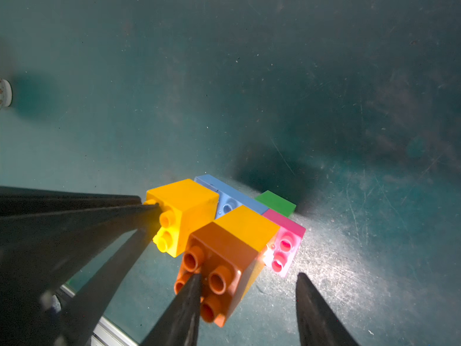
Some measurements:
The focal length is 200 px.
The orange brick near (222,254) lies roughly 2.2 centimetres from the fingertips.
